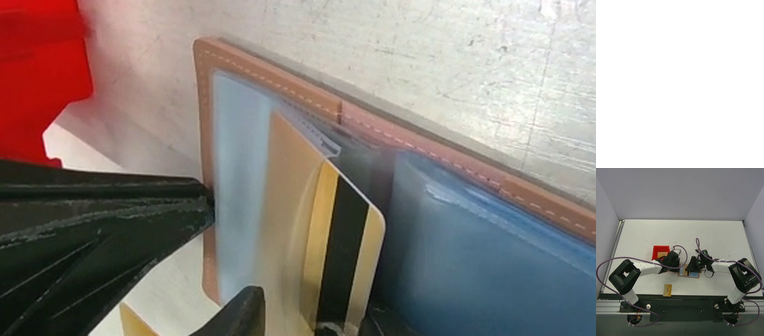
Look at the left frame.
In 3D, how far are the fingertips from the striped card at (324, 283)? 1.8 cm
